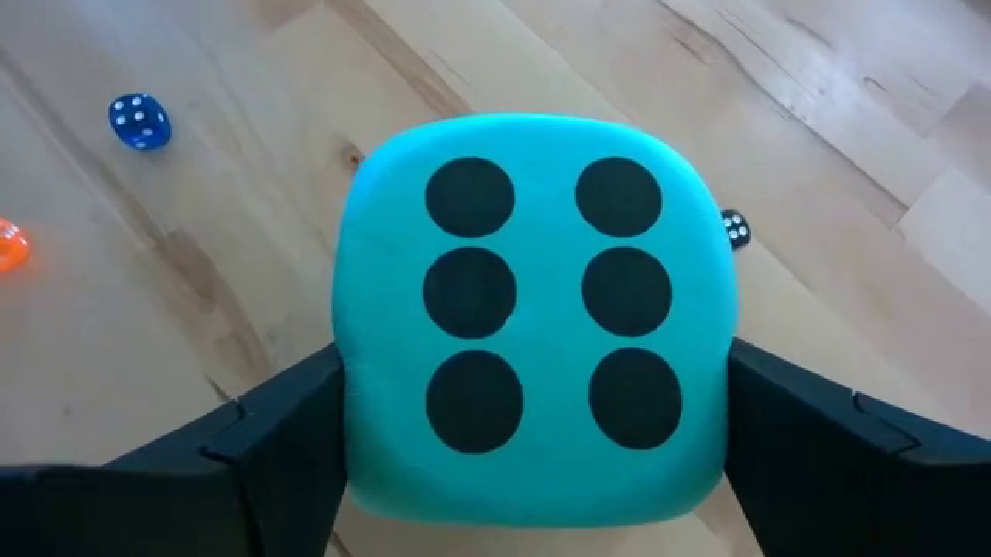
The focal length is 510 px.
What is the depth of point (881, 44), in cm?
21.5
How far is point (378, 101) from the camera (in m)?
0.193
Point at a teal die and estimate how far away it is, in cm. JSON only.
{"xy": [534, 316], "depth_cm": 9.1}
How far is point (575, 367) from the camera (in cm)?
8.9
